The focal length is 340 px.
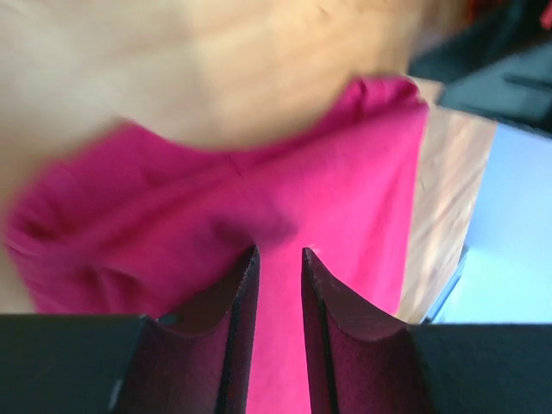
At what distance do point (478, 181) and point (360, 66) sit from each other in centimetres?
47.9

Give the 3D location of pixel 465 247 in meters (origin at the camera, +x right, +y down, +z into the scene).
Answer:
(0.414, 0.087, 0.755)

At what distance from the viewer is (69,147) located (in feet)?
0.326

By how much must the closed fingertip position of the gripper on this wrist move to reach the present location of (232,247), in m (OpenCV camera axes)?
(-0.020, -0.004, -0.008)

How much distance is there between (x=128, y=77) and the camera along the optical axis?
0.105m

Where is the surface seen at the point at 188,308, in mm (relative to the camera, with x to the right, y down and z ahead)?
(-23, 24, 81)

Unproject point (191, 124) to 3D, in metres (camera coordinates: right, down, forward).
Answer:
(-0.034, -0.032, 0.127)

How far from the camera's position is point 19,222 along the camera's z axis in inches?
3.65

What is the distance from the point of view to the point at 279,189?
5.92 inches

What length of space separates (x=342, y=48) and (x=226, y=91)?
0.081 metres

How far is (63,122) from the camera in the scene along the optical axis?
96mm

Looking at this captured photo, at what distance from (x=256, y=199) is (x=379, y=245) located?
13.3cm

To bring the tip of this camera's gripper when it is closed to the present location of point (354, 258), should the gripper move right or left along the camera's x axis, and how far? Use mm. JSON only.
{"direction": "right", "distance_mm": 48}

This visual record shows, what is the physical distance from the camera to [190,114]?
0.411 feet

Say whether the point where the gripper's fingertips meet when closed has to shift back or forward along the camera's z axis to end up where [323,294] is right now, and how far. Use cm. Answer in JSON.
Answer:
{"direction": "back", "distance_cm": 5.6}

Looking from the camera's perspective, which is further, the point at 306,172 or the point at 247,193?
the point at 306,172

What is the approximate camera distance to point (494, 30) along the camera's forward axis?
0.226 m

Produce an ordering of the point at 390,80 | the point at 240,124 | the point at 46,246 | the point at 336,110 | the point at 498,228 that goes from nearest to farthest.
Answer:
1. the point at 46,246
2. the point at 240,124
3. the point at 336,110
4. the point at 390,80
5. the point at 498,228

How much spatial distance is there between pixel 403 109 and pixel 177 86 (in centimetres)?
15.3

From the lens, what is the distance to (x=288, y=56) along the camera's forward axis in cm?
15.2

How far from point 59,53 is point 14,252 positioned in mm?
56

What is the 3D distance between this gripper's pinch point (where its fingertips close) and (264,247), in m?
0.009

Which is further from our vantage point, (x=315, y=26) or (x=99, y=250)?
(x=315, y=26)

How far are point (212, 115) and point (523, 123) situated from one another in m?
0.190

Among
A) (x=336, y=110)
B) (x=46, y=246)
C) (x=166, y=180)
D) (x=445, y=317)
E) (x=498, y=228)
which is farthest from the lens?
(x=445, y=317)

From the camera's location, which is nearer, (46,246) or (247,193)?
(46,246)

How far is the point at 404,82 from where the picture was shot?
0.224 m
